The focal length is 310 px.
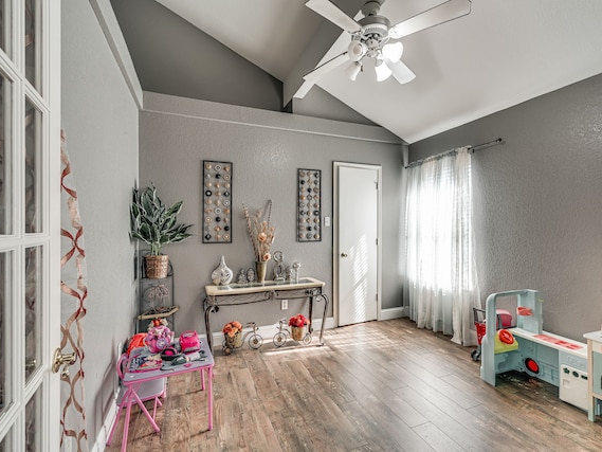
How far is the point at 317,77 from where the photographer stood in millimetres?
2587

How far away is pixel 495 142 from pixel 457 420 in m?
2.61

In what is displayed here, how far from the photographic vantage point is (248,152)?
11.8 ft

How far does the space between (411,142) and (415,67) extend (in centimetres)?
142

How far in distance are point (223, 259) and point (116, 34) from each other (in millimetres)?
2138

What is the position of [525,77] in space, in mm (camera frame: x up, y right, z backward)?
(1297, 1967, -2583)

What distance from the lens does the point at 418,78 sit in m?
3.09

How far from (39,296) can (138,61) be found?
3.38 metres

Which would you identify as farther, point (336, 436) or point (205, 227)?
point (205, 227)

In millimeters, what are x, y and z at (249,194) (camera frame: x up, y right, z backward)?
(370, -596, -3581)

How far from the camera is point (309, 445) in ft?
6.06

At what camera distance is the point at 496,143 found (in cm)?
307

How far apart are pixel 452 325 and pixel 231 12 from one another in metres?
4.21

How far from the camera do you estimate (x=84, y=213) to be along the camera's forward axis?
1615 mm

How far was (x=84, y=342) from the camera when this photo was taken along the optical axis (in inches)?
61.3

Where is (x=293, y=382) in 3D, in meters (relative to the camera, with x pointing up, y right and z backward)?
(-1.32, -0.06, -2.59)

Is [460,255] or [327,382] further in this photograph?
[460,255]

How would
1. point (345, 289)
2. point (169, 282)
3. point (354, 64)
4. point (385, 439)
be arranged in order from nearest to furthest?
point (385, 439), point (354, 64), point (169, 282), point (345, 289)

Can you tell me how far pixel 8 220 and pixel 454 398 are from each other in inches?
109

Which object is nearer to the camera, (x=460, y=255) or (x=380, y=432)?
(x=380, y=432)

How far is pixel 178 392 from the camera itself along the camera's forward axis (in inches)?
98.5

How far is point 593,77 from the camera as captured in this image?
230cm

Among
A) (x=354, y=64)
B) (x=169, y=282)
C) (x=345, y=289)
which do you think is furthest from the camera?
(x=345, y=289)
